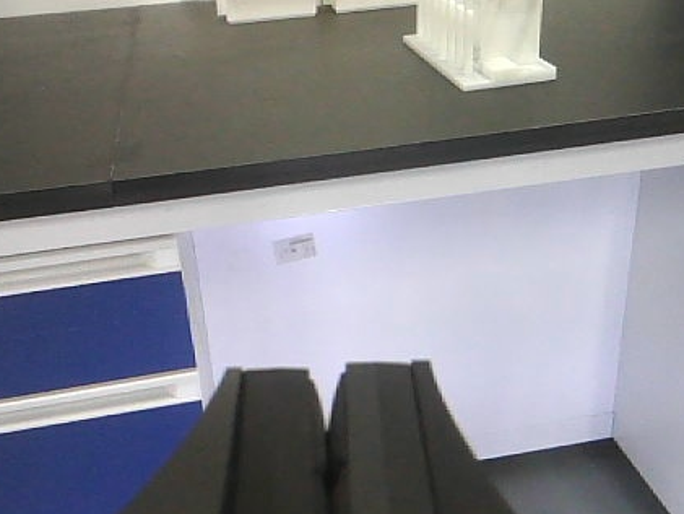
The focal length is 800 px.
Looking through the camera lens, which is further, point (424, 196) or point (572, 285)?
point (572, 285)

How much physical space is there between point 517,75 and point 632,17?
1.039 ft

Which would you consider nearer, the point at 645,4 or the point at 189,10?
the point at 645,4

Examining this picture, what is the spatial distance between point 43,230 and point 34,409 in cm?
19.0

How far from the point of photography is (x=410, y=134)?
70.5 centimetres

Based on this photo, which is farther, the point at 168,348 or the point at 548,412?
the point at 548,412

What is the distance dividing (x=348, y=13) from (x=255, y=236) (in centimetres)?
34.8

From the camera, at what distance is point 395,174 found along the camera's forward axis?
697 millimetres

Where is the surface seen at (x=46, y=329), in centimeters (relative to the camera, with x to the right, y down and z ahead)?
(-26.5, 6.5, 71.1)

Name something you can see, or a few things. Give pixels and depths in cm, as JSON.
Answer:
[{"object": "rack", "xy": [491, 23], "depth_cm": 80.5}]

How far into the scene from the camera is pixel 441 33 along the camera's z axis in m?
0.891

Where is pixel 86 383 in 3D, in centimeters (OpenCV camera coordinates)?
(-23.8, 11.7, 74.3)

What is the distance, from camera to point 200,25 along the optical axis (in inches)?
44.22

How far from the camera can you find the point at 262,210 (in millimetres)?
686

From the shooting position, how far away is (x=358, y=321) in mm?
1206

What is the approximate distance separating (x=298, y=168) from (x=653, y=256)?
0.718m

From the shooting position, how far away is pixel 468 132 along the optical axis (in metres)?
0.697

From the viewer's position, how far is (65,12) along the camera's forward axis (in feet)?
4.164
